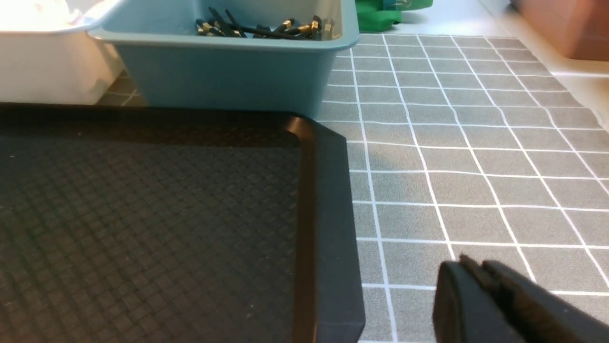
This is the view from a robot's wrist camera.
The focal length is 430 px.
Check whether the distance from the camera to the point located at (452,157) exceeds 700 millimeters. No
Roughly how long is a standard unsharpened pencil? A standard new pencil is about 19 centimetres long.
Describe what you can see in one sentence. A black mat or tray with a raised edge lies on a pale tiled surface, with a blue-grey bin of dark items behind it and part of a dark gripper at the lower right.
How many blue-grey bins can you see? Just one
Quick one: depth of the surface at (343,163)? 322 millimeters
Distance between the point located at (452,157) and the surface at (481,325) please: 327 millimeters
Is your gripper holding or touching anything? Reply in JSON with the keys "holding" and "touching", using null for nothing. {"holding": null, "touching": null}
